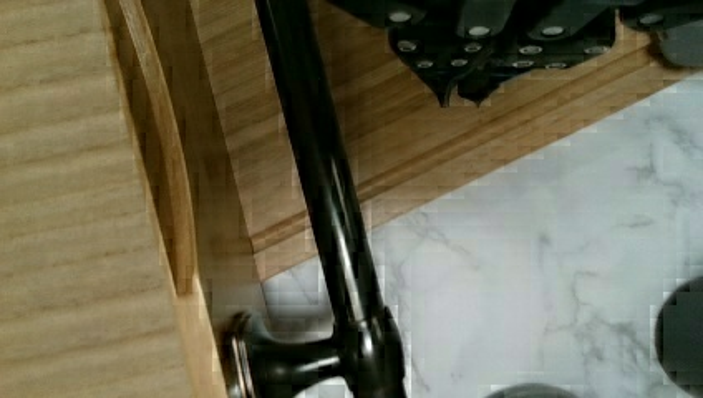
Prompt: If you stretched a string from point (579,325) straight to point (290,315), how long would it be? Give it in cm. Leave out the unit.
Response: 15.8

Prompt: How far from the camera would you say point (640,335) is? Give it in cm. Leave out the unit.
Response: 28.1

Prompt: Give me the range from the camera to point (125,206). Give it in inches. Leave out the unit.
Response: 10.6

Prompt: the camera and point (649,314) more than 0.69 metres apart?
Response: no

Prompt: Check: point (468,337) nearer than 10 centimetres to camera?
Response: no

